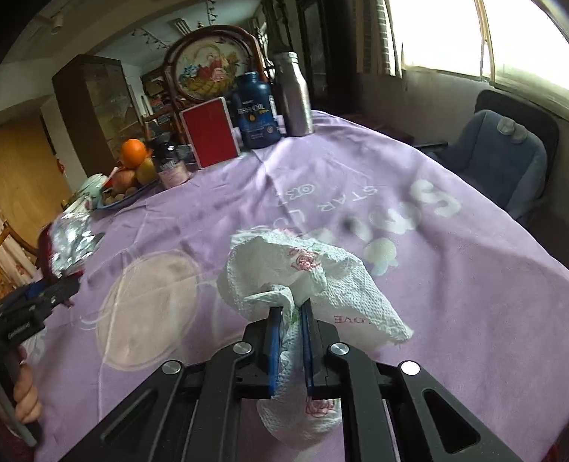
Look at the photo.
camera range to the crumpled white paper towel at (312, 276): 4.6 inches
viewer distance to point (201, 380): 2.5 inches
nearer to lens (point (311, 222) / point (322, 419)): point (322, 419)
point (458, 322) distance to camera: 4.8 inches
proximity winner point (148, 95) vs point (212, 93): point (212, 93)
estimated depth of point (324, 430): 3.3 inches
